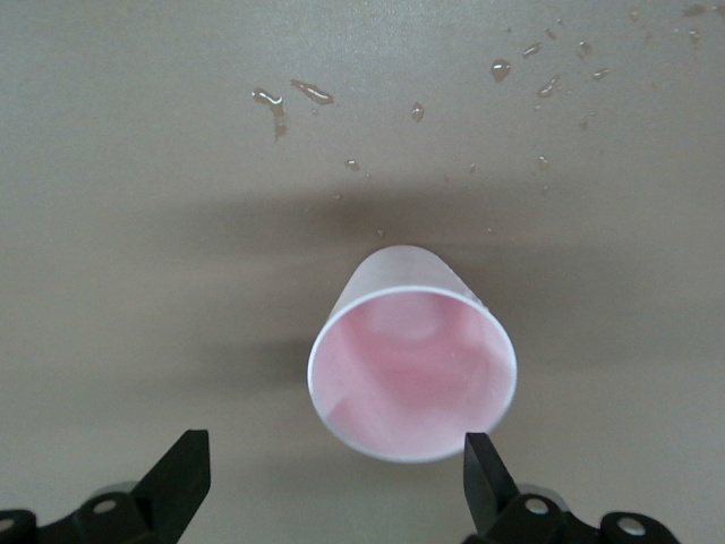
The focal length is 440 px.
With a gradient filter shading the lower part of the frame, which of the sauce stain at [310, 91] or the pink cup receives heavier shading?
the pink cup
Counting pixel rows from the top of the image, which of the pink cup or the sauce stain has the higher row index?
the pink cup
